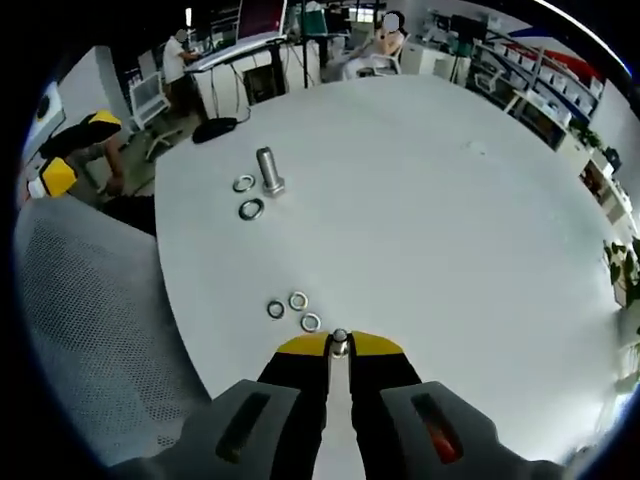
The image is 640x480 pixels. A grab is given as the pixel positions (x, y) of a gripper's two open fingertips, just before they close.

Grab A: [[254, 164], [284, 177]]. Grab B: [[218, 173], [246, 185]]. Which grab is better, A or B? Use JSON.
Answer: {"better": "A", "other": "misses"}

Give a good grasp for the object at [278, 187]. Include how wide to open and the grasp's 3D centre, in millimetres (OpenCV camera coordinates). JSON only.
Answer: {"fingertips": [[252, 164], [286, 178]], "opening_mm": 61, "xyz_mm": [-80, -83, 241]}

